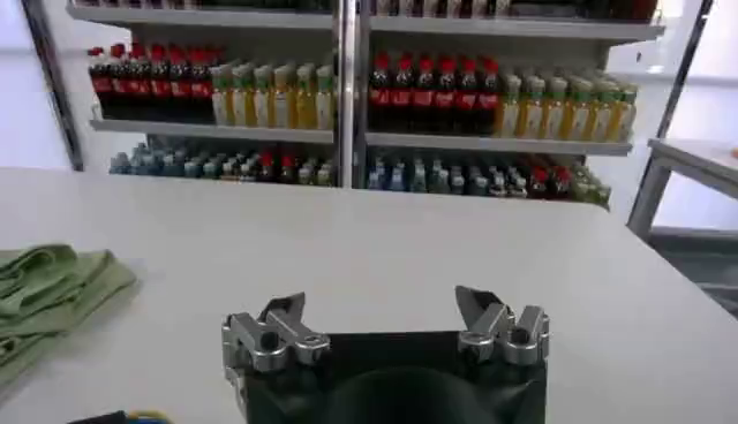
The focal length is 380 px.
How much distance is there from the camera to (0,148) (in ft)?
6.937

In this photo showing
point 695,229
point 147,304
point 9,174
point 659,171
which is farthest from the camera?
point 695,229

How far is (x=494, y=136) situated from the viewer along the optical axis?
50.75 inches

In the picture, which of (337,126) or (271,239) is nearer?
(271,239)

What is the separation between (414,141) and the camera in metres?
1.272

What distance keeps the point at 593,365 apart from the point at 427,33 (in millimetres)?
1365

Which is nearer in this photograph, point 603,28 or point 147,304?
point 147,304

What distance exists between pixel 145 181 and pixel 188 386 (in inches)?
19.00

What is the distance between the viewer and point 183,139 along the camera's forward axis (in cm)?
158.6

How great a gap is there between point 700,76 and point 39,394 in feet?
7.694

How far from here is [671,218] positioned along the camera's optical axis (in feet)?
6.542

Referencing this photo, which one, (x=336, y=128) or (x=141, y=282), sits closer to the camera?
(x=141, y=282)

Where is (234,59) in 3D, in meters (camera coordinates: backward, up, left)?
(-1.520, 0.641, 0.557)

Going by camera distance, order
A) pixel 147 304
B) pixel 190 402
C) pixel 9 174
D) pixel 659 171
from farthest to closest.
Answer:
pixel 659 171
pixel 9 174
pixel 147 304
pixel 190 402

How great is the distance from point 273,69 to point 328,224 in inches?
39.61

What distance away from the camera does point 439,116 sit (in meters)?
1.292

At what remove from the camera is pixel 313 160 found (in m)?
1.476

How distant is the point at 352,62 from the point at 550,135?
69.6 centimetres

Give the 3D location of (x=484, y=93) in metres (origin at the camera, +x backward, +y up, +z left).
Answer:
(-1.245, 0.410, -0.363)

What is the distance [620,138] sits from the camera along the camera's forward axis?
1260 mm

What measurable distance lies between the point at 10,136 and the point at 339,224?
2530 millimetres

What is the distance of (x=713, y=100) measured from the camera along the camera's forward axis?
5.690 feet

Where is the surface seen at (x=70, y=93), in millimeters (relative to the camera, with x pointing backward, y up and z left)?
(-1964, 653, 1575)
